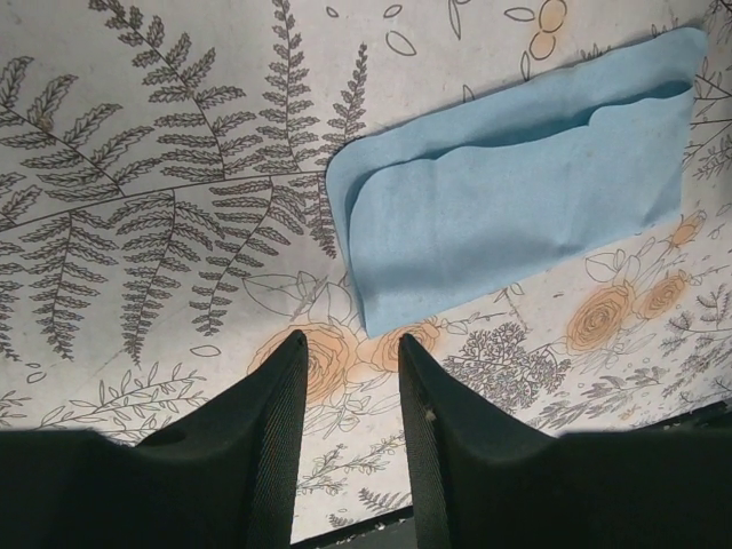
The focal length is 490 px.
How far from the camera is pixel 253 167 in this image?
129 millimetres

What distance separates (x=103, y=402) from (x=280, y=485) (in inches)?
3.24

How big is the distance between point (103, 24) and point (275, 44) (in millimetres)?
36

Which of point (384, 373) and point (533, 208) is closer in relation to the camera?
point (533, 208)

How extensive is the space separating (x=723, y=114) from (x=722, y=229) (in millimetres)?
67

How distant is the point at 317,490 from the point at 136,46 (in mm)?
186

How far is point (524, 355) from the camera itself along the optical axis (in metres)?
0.225

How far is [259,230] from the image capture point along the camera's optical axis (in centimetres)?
13.9

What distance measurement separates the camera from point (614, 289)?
0.227m

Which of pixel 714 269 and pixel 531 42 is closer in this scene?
pixel 531 42

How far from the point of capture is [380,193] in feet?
0.476

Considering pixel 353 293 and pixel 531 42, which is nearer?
pixel 531 42

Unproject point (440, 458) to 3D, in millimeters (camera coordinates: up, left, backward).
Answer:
(-28, -12, -76)

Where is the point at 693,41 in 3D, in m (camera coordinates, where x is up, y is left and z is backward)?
(0.079, -0.111, -0.166)

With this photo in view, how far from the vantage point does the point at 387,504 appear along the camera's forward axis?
0.248 meters

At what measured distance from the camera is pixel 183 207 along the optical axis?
0.127m

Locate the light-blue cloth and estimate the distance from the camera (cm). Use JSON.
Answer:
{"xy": [526, 183], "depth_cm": 16.5}

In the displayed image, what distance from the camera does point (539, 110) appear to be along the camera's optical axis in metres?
0.155
